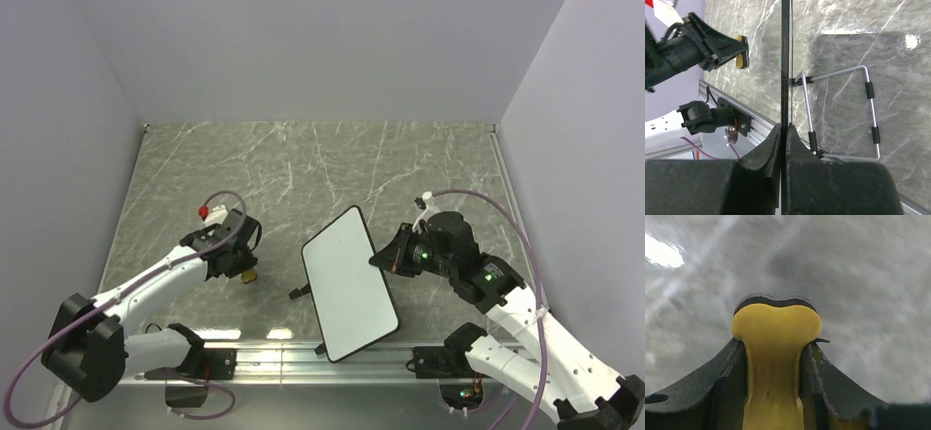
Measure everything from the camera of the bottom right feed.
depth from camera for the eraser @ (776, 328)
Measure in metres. 0.128 m
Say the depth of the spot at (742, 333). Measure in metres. 0.129 m
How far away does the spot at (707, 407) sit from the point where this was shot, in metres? 0.073 m
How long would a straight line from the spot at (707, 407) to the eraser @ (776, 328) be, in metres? 0.059 m
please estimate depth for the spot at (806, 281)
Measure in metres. 0.195 m
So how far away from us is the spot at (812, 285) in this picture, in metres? 0.197 m
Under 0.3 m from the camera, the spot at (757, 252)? yes
